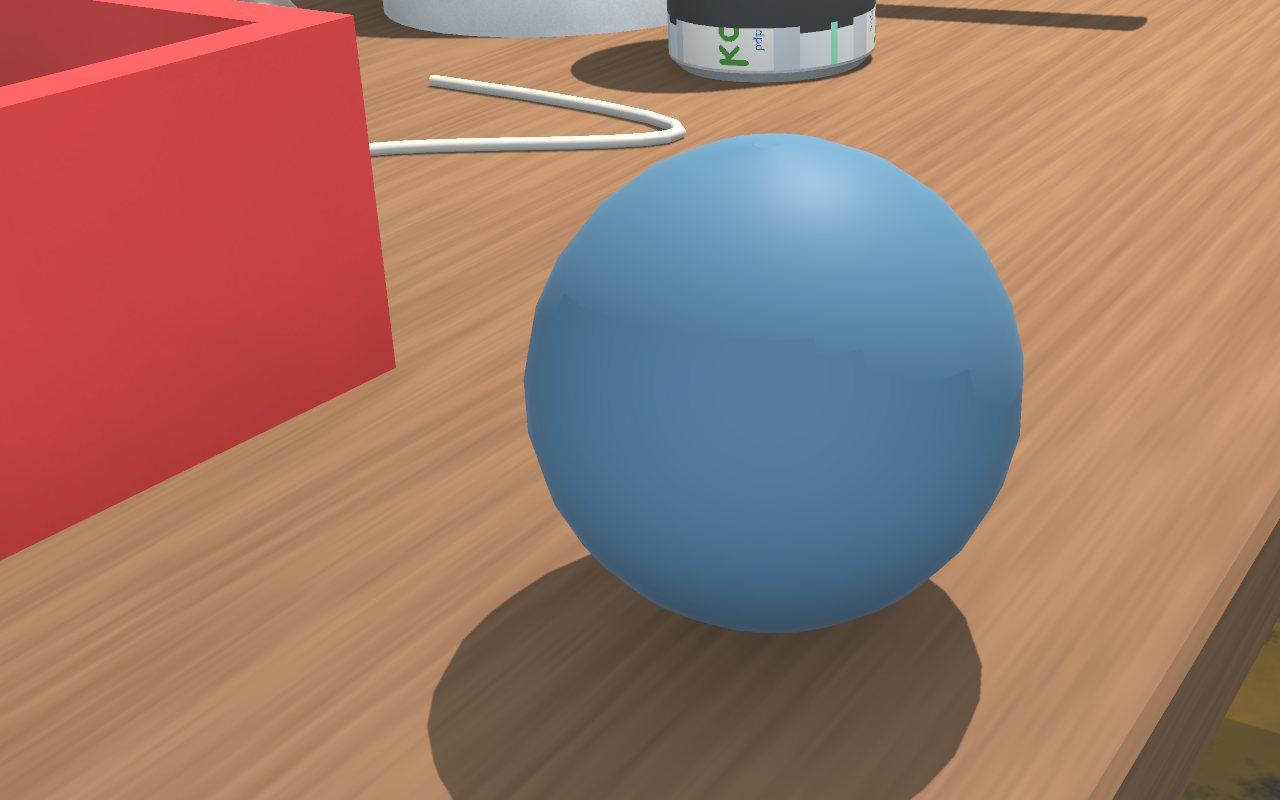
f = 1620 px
How far off is point <403, 310> from the ball located at <774, 383> (centimeters)?
approximately 18.8 cm
Which is further off, point <403, 310> or the ball located at <774, 383>?
point <403, 310>
What is the depth value of point <236, 126> (centimeters)?
approximately 29.8 cm
Order point <214, 432> and point <1231, 299> by distance to the camera: which is closest?
point <214, 432>
I need the actual distance from point <878, 123> to point <1231, 299>, not the on-screen one. (in centimeters)
approximately 16.7 cm
Can you measure point <214, 432> to point <1091, 714> (centimeters)?
approximately 17.2 cm
